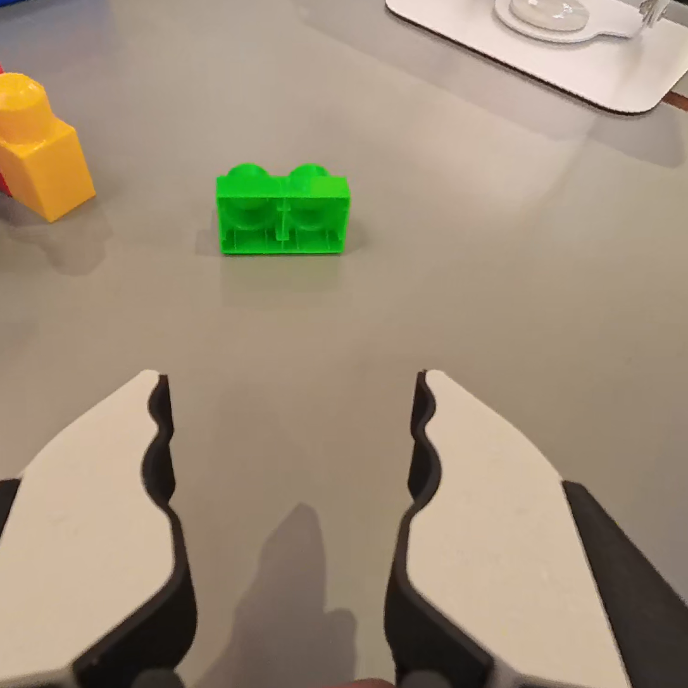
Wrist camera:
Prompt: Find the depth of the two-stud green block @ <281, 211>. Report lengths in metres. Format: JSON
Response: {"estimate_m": 0.254}

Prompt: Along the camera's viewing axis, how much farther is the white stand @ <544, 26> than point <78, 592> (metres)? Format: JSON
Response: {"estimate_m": 0.385}

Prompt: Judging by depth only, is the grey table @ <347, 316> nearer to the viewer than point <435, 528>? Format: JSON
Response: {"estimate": false}

